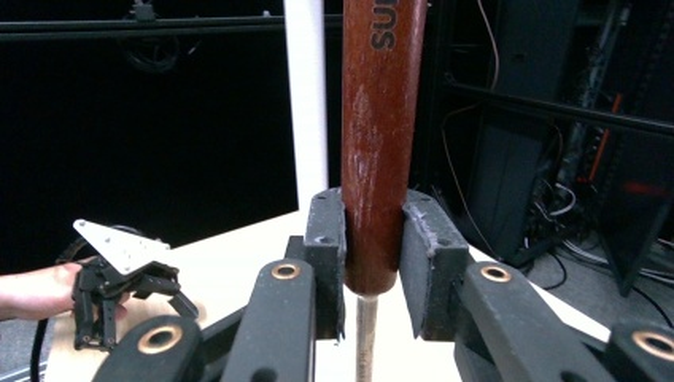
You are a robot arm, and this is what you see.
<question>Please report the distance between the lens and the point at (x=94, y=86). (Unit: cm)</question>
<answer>87.7 centimetres</answer>
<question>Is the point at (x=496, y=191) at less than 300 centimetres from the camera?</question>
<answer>yes</answer>
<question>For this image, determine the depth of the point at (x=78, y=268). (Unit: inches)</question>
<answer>15.2 inches</answer>
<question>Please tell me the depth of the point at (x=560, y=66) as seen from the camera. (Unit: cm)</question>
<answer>107.2 centimetres</answer>
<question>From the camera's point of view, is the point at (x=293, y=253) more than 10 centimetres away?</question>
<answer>no</answer>
